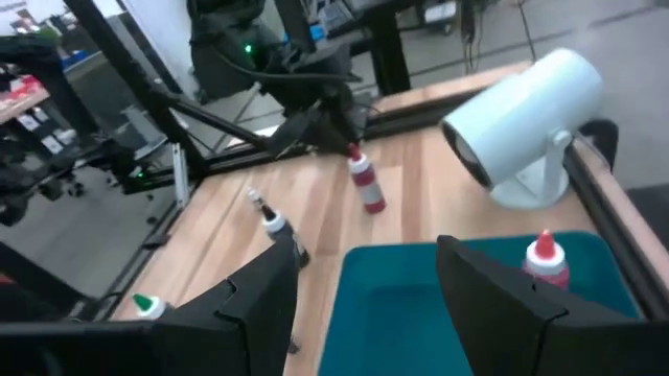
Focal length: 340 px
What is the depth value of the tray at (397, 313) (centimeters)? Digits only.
39.3
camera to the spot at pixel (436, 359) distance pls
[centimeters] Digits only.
34.3
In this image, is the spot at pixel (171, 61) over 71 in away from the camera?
yes
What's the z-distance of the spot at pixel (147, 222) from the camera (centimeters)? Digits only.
252.5
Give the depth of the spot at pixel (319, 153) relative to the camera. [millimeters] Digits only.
736
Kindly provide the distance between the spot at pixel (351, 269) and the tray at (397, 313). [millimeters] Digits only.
73
